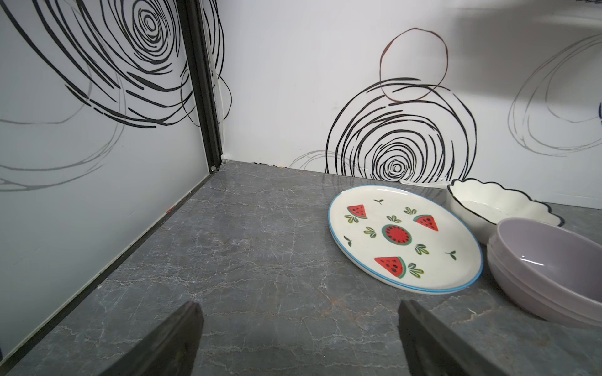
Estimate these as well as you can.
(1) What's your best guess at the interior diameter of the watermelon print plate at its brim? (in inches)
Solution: 7.7
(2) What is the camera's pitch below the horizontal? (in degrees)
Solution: 32
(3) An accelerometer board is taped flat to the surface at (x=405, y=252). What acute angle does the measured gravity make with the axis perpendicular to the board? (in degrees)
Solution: 1
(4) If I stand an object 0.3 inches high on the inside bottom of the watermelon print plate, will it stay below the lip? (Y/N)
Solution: Y
